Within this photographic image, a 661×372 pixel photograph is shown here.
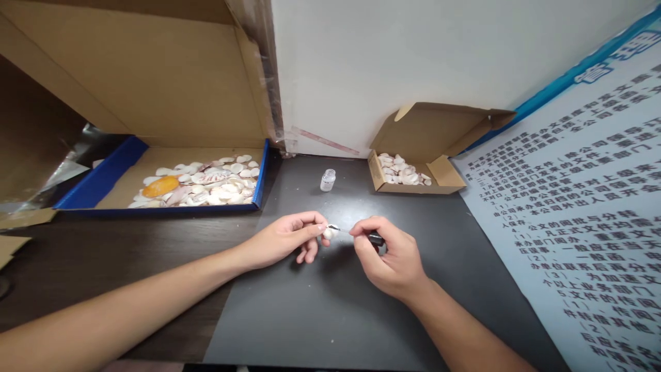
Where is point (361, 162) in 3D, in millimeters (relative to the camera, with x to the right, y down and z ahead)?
(86, -70, 394)

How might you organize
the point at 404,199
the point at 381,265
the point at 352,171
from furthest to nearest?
the point at 352,171
the point at 404,199
the point at 381,265

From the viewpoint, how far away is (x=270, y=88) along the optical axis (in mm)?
249

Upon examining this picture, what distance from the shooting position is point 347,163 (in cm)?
38.9

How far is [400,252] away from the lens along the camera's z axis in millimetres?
160

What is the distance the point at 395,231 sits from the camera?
0.541ft

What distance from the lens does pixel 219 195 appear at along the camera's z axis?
0.849 feet

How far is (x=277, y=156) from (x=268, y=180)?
86 mm

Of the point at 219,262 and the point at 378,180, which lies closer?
the point at 219,262

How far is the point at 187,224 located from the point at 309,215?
0.203m

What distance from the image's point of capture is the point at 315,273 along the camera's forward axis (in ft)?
0.755

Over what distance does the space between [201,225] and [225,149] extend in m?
0.226

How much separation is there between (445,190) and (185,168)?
538mm

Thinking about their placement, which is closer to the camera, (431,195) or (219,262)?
(219,262)

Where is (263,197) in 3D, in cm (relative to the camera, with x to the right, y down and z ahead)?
(-11.6, 3.2, 30.5)

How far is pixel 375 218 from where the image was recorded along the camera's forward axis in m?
0.171

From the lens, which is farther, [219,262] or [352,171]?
[352,171]

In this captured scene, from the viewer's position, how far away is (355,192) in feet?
1.099

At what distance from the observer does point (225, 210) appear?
0.926 ft

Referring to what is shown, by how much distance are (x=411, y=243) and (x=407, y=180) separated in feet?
0.698

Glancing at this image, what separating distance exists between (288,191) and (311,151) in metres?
0.135

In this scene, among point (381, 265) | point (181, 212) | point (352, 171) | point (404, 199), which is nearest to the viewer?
point (381, 265)

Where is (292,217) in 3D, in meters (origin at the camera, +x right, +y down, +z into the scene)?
(-0.045, 0.059, 0.214)
